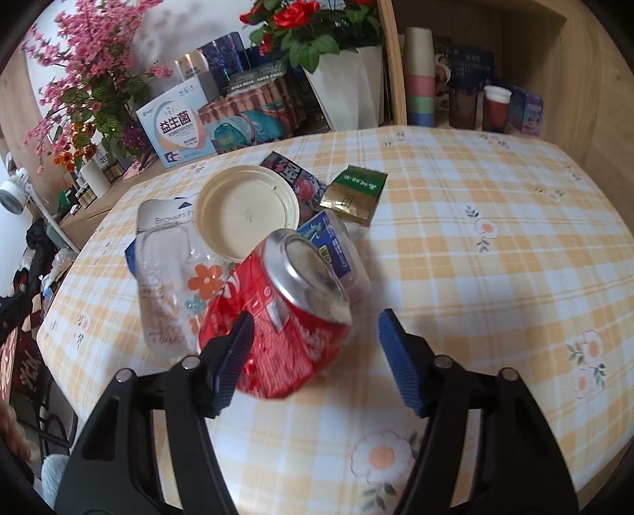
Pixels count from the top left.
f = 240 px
[request] What's the z-distance of point (x=227, y=271) from the camera?
[reply] 20.4 centimeters
[request] From the camera's point of view, which is nearer: point (x=183, y=380) or point (x=151, y=307)?
[reply] point (x=183, y=380)
[request] Please report the distance between the lens and point (x=354, y=398).
[reply] 14.4 centimeters
[request] Need to know the nearer one: point (x=302, y=99) or point (x=395, y=277).
[reply] point (x=395, y=277)
[request] How far away from the viewer does point (x=174, y=272) sit?
[reply] 18.8 centimeters
[request] If you stretched a string from point (x=302, y=99) straight to point (x=151, y=307), how long would it be?
[reply] 59.6 centimeters
